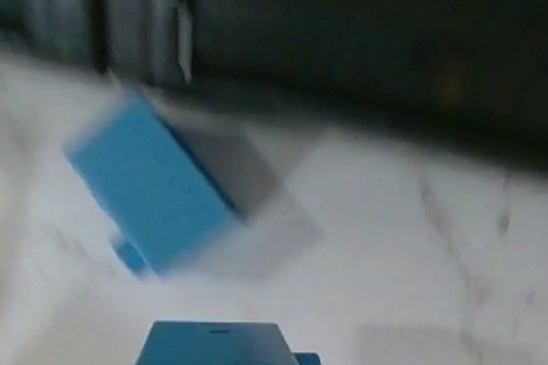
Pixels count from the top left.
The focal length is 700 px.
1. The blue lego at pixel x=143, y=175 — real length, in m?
I'd say 0.031m.
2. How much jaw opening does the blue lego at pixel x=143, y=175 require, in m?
Just about 0.020m.
